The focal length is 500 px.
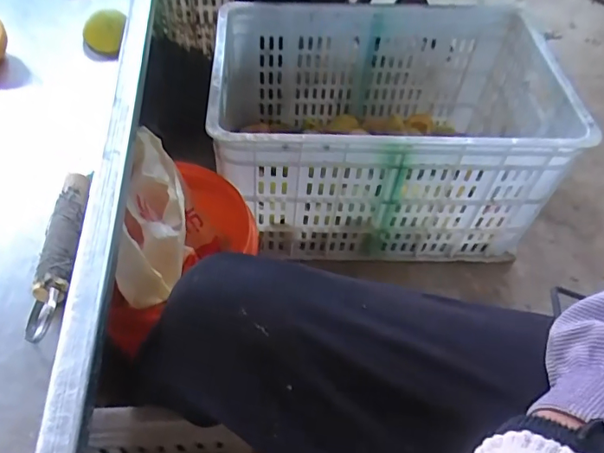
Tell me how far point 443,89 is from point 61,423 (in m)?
0.921

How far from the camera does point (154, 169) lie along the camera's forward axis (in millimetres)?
585

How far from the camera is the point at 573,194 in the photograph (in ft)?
3.169

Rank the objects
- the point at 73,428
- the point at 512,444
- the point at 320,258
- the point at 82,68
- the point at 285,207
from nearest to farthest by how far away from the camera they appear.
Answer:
the point at 512,444, the point at 73,428, the point at 82,68, the point at 285,207, the point at 320,258

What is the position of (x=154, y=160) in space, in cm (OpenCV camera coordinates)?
(-17.7, -7.9, 59.4)

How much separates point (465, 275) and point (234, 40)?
55.6 centimetres

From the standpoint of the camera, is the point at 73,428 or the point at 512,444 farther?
the point at 73,428

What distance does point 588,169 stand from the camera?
3.332 ft

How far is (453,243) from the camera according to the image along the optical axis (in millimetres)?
862

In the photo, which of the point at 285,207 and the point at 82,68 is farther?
the point at 285,207

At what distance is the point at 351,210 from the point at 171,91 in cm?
45.8

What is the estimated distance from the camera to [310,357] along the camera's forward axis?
0.280m

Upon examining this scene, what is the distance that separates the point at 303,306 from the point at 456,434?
0.106 m

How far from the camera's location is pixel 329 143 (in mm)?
658

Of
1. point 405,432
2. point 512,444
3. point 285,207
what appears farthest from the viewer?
point 285,207

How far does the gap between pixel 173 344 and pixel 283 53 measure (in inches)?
28.55

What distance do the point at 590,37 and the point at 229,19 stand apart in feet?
3.478

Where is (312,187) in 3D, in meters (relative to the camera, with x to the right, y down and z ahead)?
(0.015, -0.056, 0.729)

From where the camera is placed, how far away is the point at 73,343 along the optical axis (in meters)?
0.276

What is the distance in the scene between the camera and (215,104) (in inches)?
25.87

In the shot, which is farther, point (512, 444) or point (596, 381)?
point (596, 381)

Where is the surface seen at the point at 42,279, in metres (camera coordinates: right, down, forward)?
(-0.176, 0.036, 0.331)

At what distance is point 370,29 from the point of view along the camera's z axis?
0.873 meters
